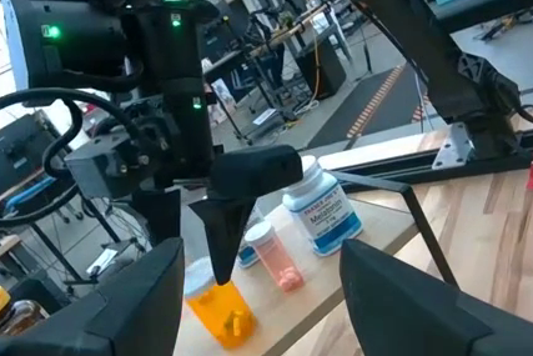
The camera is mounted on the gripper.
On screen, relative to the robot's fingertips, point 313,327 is lower.
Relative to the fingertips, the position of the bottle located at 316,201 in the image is higher.
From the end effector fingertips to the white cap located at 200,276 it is 9 inches.
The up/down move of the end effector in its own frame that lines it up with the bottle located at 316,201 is 3 inches down.
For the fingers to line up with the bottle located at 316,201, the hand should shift 3 inches right.
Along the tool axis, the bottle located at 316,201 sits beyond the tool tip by 9 inches.
